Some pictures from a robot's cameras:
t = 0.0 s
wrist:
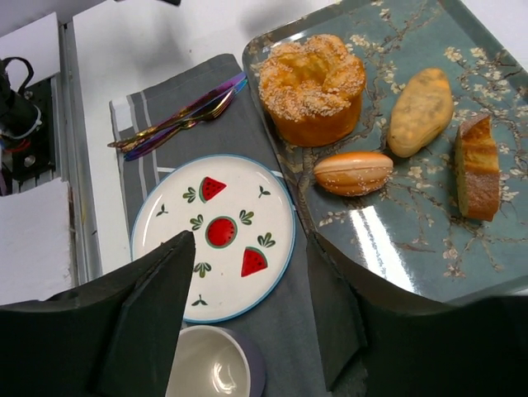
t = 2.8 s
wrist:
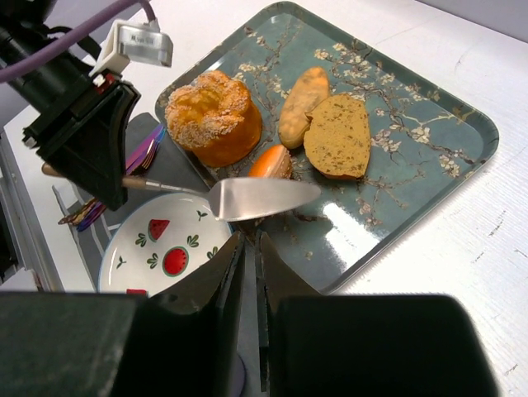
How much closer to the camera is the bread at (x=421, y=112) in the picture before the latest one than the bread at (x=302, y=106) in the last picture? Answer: 66 mm
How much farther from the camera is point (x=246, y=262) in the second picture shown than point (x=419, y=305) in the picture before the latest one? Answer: 325 mm
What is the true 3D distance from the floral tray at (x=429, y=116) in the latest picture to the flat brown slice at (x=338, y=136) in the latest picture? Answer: 121 mm
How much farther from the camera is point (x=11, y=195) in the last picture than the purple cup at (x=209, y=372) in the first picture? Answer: 290 mm
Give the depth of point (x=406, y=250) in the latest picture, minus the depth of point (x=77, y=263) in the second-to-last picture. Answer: -77 mm
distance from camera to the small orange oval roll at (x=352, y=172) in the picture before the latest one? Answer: 337 mm
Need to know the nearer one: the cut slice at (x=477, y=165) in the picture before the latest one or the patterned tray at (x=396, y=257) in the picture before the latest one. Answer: the cut slice
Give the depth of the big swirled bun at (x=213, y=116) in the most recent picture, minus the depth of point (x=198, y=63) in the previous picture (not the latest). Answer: -92 mm
